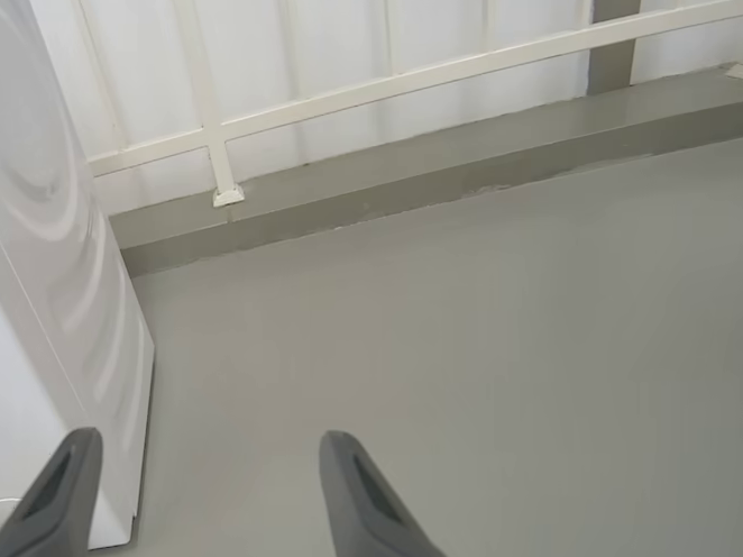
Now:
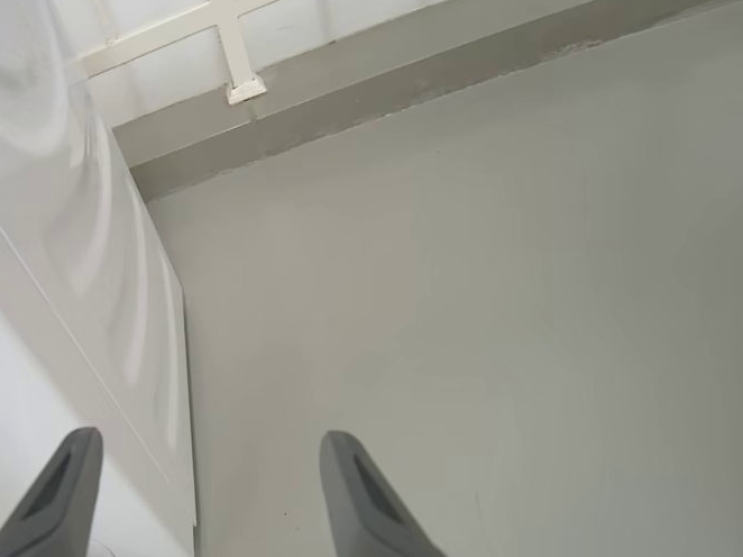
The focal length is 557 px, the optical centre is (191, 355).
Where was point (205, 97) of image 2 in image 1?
[198, 197]
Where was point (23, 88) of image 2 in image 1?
[47, 197]
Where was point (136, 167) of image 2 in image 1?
[127, 249]
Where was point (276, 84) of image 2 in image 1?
[253, 195]
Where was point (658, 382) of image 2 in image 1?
[479, 441]
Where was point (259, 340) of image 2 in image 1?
[207, 391]
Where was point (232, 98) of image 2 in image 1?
[216, 202]
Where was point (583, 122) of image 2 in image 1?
[481, 249]
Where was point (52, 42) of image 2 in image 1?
[72, 161]
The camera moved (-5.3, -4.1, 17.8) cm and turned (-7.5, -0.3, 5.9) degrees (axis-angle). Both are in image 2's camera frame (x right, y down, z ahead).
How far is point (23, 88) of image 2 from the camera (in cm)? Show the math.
Match in image 1: (47, 197)
Lens distortion: small
Corrected for the turn = (47, 197) rotated by (7.5, 0.3, -5.9) degrees = (24, 132)
Shift in y = 132 - 88 = 44 px
Pixels from centre = 132 - 355 = -223 px
Depth = (focal length * move down - pixels from centre * move ahead) / shift = (557 * (-4.1) - (-223) * 17.8) / 44 = (-2283.7 - (-3969.4)) / 44 = 1685.7 / 44 = 38.3 cm
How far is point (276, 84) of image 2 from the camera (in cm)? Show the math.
Match in image 1: (253, 195)
Lens distortion: small
Corrected for the turn = (253, 195) rotated by (7.5, 0.3, -5.9) degrees = (238, 106)
Shift in x = 238 - 276 = -38 px
Pixels from centre = 238 - 191 = 47 px
Depth = (focal length * move right - pixels from centre * move ahead) / shift = (557 * (-5.3) - 47 * 17.8) / (-38) = (-2952.1 - 836.6) / (-38) = -3788.7 / (-38) = 99.7 cm
